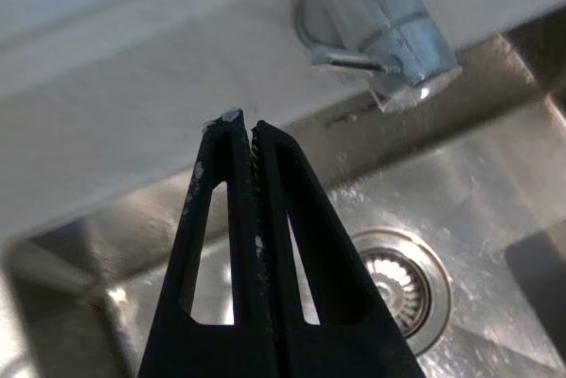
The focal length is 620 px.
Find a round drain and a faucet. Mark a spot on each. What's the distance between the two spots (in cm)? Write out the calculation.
Round drain: pixel (404, 265), depth ~ 56.9 cm
Faucet: pixel (370, 33), depth ~ 31.6 cm
Gap across the image ~ 19.2 cm
Depth gap = 56.9 - 31.6 = 25.3 cm
Total distance = sqrt(gap across the image**2 + depth gap**2) = sqrt(19.2**2 + 25.3**2) = 31.8 cm
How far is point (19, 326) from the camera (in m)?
0.363
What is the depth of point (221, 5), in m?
0.412
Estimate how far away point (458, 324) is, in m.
0.549
